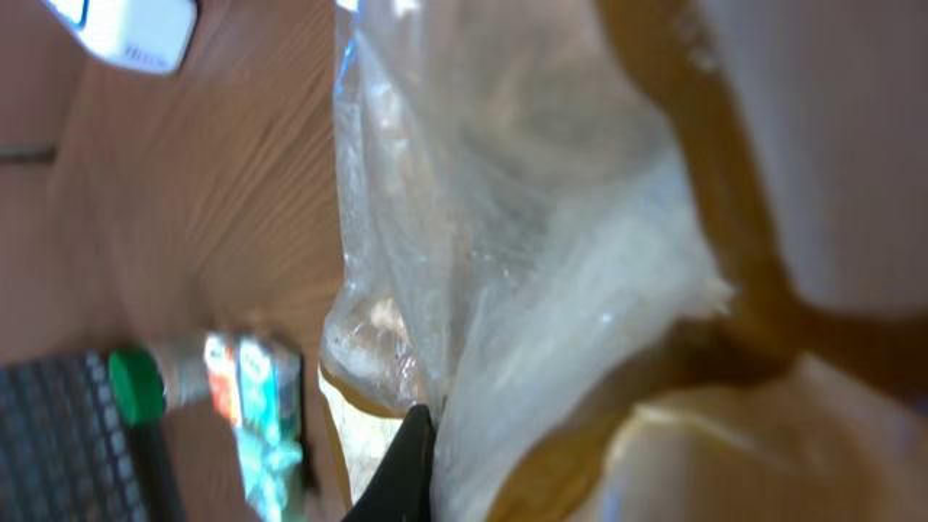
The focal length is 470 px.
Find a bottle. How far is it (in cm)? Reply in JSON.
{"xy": [160, 382], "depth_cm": 41.3}
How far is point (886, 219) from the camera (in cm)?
12.4
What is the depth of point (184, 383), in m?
0.428
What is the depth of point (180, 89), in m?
0.418
